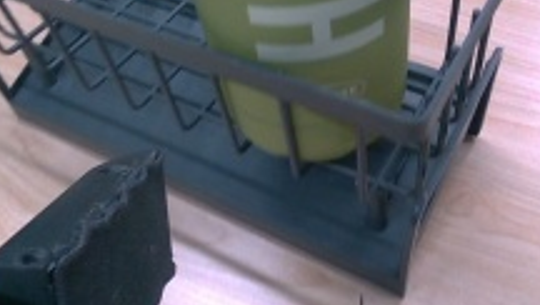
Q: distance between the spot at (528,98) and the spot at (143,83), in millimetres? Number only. 195
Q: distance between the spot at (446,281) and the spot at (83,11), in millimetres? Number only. 173
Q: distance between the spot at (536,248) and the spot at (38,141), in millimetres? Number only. 251
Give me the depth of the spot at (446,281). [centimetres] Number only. 21.6
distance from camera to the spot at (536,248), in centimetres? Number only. 21.7
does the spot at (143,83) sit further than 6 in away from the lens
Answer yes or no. yes
